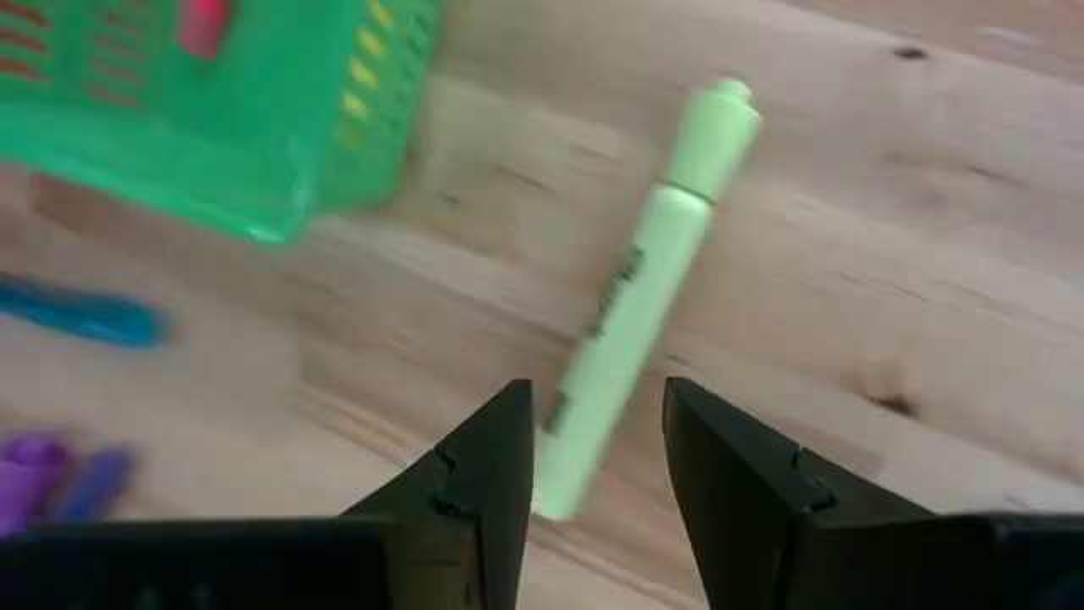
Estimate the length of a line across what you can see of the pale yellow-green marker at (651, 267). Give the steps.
Real size: about 12.8 cm
Opposite edges: (535, 514), (739, 82)
Size in pixels = sqrt((739 - 535)^2 + (514 - 82)^2) = 478 px
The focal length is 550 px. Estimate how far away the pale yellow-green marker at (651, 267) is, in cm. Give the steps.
Depth = focal length * real size / size in pixels = 550 * 12.8 / 478 = 14.7 cm
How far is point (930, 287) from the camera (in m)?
0.14
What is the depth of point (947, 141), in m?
0.14
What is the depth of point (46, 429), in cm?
20.5
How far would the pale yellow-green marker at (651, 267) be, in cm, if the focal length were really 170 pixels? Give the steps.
Depth = focal length * real size / size in pixels = 170 * 12.8 / 478 = 4.6 cm
